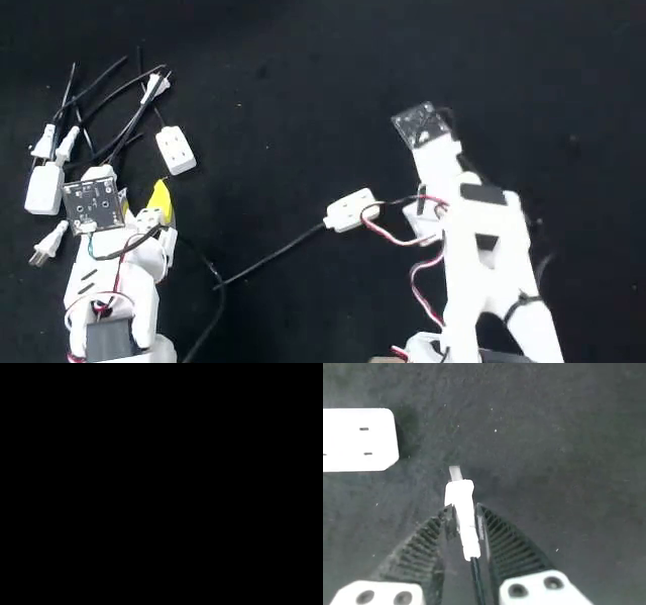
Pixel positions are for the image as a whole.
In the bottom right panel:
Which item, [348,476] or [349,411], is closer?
[349,411]

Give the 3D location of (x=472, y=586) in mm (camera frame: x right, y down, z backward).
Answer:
(-6, 74, -161)

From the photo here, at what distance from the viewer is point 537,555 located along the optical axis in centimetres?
9.2

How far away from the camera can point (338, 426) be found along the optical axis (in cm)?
11.0

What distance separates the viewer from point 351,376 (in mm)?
120

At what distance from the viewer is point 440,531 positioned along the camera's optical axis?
105 mm

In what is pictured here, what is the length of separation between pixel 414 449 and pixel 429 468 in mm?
14

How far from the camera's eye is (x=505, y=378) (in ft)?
0.418

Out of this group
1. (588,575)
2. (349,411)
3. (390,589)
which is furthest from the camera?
(588,575)

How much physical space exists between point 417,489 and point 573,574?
0.415ft

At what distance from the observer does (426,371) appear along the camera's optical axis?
0.402ft

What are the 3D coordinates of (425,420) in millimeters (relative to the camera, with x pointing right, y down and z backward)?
(-32, -34, -129)

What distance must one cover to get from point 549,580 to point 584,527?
9.2 centimetres

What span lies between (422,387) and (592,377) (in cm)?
9.6

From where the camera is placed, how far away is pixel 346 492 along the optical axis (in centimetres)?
13.6

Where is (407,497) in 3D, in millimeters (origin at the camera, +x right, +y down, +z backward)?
(-45, 10, -140)

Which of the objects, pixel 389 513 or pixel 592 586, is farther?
pixel 592 586

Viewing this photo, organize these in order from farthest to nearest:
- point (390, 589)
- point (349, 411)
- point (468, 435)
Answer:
point (468, 435) > point (349, 411) > point (390, 589)

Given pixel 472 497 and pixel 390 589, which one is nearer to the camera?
pixel 390 589

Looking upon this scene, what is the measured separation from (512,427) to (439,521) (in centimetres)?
6.8

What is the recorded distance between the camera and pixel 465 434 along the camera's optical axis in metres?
0.133

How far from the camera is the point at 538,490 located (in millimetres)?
147

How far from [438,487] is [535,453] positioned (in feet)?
0.207
